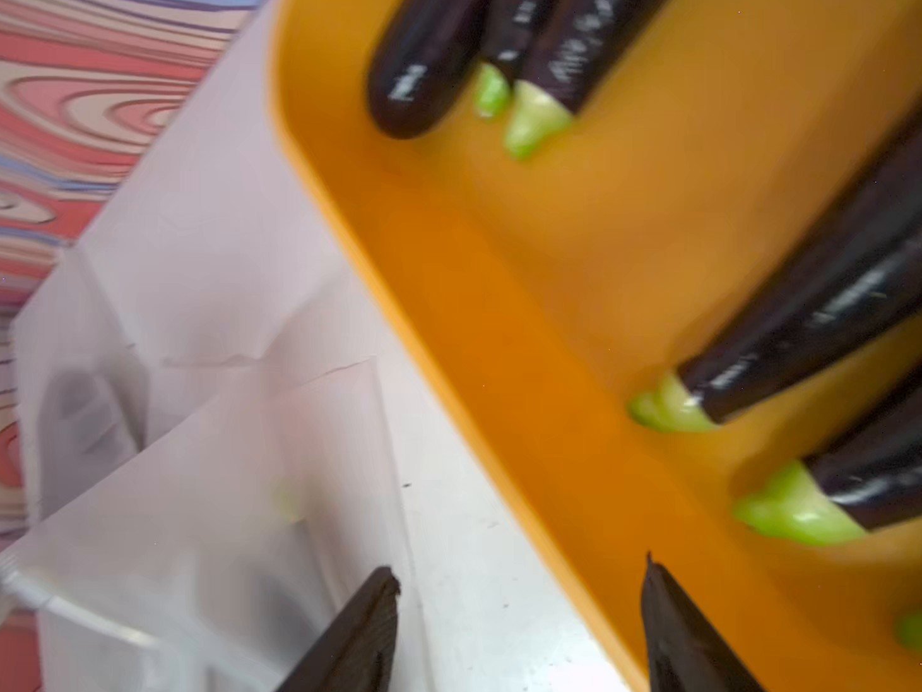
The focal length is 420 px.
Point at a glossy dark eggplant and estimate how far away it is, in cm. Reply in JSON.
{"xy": [608, 4], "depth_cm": 15.7}
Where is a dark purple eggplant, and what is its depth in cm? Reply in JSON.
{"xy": [426, 49], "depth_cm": 19.8}
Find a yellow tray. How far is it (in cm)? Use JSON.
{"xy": [557, 273], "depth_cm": 19.6}
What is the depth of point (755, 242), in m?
0.158
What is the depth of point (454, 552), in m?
0.228
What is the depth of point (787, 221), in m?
0.153
